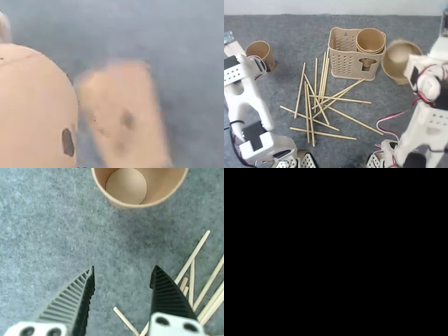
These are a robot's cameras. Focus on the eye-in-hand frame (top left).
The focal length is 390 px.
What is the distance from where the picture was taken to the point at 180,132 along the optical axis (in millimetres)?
375

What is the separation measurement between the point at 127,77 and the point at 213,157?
11.4cm

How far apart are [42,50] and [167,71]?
132mm

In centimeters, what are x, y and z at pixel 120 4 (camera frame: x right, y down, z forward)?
(0.9, -8.7, 44.2)

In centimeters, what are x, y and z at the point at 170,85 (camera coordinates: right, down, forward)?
(5.8, 0.2, 39.7)

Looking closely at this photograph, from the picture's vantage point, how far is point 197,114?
1.257 feet

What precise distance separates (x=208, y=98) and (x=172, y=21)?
95 millimetres

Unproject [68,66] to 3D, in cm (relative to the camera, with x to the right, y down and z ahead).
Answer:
(-4.5, -1.8, 40.9)

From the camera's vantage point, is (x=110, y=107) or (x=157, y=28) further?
(x=157, y=28)

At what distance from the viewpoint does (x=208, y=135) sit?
0.374m

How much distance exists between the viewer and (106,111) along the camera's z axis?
323mm

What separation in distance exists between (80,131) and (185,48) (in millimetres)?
139

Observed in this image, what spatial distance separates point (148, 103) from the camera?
32.7 cm

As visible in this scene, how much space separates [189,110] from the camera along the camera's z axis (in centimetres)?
38.5

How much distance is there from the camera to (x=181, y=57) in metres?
0.411

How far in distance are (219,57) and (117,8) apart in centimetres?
12.1

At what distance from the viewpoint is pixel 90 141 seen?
0.372 m

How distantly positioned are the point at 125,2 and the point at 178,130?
0.157m

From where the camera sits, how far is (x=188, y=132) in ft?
1.231
